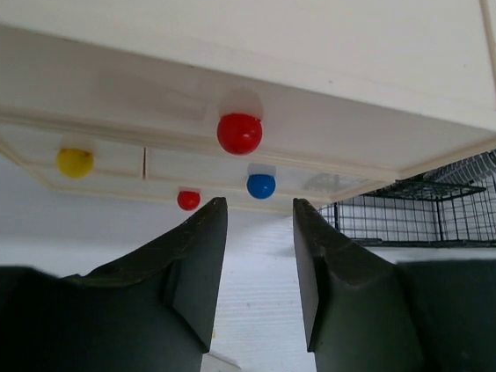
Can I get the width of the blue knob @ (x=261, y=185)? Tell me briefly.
In reality, the blue knob @ (x=261, y=185) is 1.9 centimeters wide.

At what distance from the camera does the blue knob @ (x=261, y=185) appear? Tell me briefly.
The distance between the lens and the blue knob @ (x=261, y=185) is 22.4 centimeters.

